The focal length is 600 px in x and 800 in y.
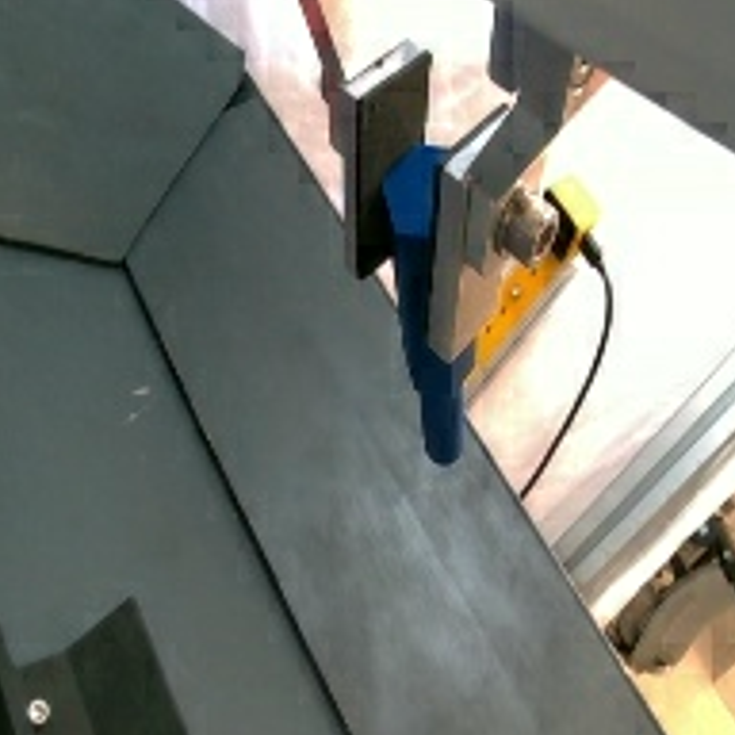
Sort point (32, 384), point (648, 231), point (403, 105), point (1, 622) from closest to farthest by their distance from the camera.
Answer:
1. point (403, 105)
2. point (1, 622)
3. point (32, 384)
4. point (648, 231)

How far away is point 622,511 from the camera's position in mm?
540

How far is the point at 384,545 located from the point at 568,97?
1.371ft

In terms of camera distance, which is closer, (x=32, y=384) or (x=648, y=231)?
(x=32, y=384)

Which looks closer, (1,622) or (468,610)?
(1,622)

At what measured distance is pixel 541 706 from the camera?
0.448 meters

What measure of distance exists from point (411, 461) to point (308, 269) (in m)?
0.177

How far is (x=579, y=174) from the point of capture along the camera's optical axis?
0.596m

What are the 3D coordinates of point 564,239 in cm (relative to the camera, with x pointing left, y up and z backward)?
(-17.8, 8.6, -54.1)

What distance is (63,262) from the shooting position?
1.724 ft

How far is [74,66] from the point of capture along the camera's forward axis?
51.5 centimetres

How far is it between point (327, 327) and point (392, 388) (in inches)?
3.00

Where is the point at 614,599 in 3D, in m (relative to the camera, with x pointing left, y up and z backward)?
(-0.227, -0.160, -0.538)

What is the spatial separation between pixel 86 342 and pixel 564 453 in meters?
0.440

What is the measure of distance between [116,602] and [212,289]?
26.1 cm

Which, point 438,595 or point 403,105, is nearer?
point 403,105

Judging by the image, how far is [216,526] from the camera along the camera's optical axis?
47.2cm

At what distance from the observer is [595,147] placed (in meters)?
0.593

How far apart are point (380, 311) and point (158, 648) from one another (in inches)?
11.88

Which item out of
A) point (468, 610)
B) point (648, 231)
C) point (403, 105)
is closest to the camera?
point (403, 105)

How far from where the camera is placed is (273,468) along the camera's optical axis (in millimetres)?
508

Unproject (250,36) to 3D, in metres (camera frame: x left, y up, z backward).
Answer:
(0.133, 0.282, -0.695)

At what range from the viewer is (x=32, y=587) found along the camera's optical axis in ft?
1.120
